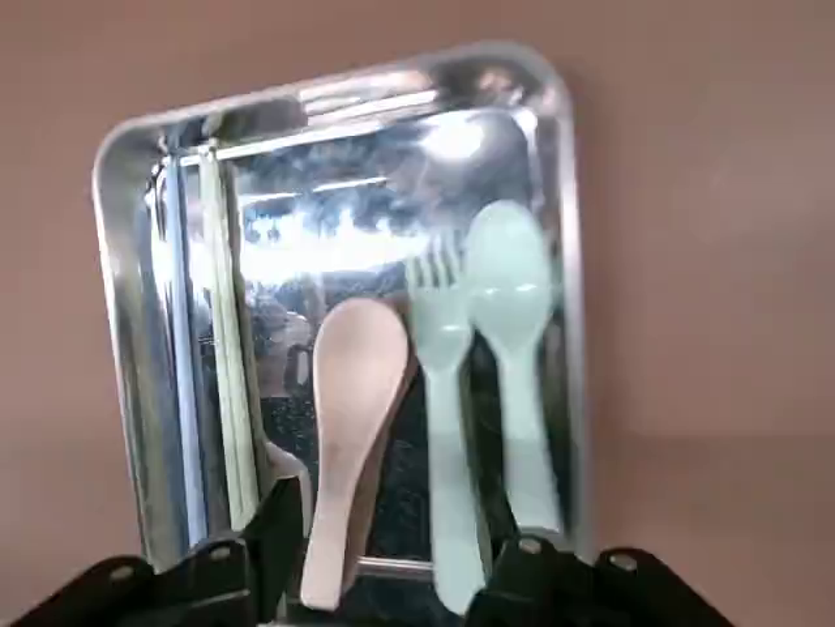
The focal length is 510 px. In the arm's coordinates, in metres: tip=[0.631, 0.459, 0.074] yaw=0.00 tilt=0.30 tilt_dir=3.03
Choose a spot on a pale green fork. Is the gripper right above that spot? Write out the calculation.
Pale green fork: at (448, 444)
Spot straight below the gripper: (438, 437)
Offset right in the picture ≈ 0.004 m
Offset up in the picture ≈ -0.002 m
Picture right, in the arm's axes = (cos(yaw), sin(yaw)) = (cos(0.00), sin(0.00)) = (1.000, 0.000)
Picture up, in the arm's axes = (-sin(yaw), cos(yaw)) = (0.000, 1.000)
Move = offset right × picture right + offset up × picture up = 0.004 × (1.000, 0.000) + (-0.002) × (0.000, 1.000) = (0.004, -0.002) m
Goal = tip + move = (0.631, 0.459) + (0.004, -0.002) = (0.635, 0.457) m
Distance to move = √(0.004² + (-0.002)²) = 0.004 m
Lined up (within 0.02 m)? 0.004 < 0.02, so yes
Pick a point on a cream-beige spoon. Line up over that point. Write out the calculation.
Cream-beige spoon: at (352, 380)
Spot straight below the gripper: (438, 437)
Offset right in the picture ≈ -0.027 m
Offset up in the picture ≈ 0.027 m
Picture right, in the arm's axes = (cos(yaw), sin(yaw)) = (cos(0.00), sin(0.00)) = (1.000, 0.000)
Picture up, in the arm's axes = (-sin(yaw), cos(yaw)) = (0.000, 1.000)
Move = offset right × picture right + offset up × picture up = -0.027 × (1.000, 0.000) + 0.027 × (0.000, 1.000) = (-0.027, 0.027) m
Goal = tip + move = (0.631, 0.459) + (-0.027, 0.027) = (0.604, 0.486) m
Distance to move = √((-0.027)² + 0.027²) = 0.038 m
Lined up already (within 0.02 m)? 0.038 ≥ 0.02, so no
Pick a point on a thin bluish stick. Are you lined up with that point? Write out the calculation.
Thin bluish stick: at (184, 359)
Spot straight below the gripper: (438, 437)
Offset right in the picture ≈ -0.129 m
Offset up in the picture ≈ 0.027 m
Picture right, in the arm's axes = (cos(yaw), sin(yaw)) = (cos(0.00), sin(0.00)) = (1.000, 0.000)
Picture up, in the arm's axes = (-sin(yaw), cos(yaw)) = (0.000, 1.000)
Move = offset right × picture right + offset up × picture up = -0.129 × (1.000, 0.000) + 0.027 × (0.000, 1.000) = (-0.129, 0.027) m
Goal = tip + move = (0.631, 0.459) + (-0.129, 0.027) = (0.502, 0.486) m
Distance to move = √((-0.129)² + 0.027²) = 0.132 m
Lined up (within 0.02 m)? 0.132 ≥ 0.02, so no
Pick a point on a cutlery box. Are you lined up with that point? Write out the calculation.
Cutlery box: at (568, 340)
Spot straight below the gripper: (438, 437)
Offset right in the picture ≈ 0.051 m
Offset up in the picture ≈ 0.042 m
Picture right, in the arm's axes = (cos(yaw), sin(yaw)) = (cos(0.00), sin(0.00)) = (1.000, 0.000)
Picture up, in the arm's axes = (-sin(yaw), cos(yaw)) = (0.000, 1.000)
Move = offset right × picture right + offset up × picture up = 0.051 × (1.000, 0.000) + 0.042 × (0.000, 1.000) = (0.051, 0.042) m
Goal = tip + move = (0.631, 0.459) + (0.051, 0.042) = (0.682, 0.501) m
Distance to move = √(0.051² + 0.042²) = 0.066 m
Lined up (within 0.02 m)? 0.066 ≥ 0.02, so no
